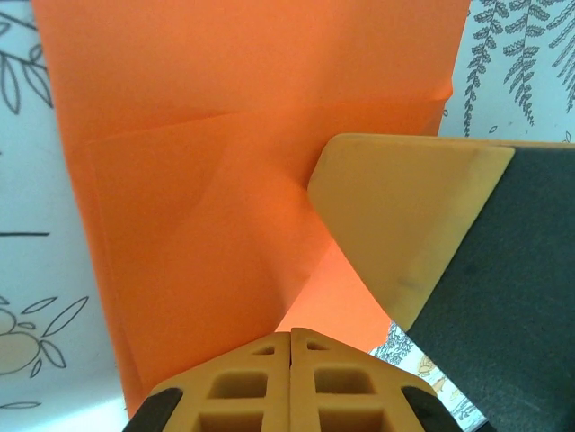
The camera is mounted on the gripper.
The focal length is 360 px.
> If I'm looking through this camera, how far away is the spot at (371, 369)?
70 mm
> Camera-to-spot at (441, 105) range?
103 mm
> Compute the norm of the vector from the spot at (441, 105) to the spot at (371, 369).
76 mm
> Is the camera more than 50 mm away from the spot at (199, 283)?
yep
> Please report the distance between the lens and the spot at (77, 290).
68 mm
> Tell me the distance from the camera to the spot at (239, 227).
80 mm
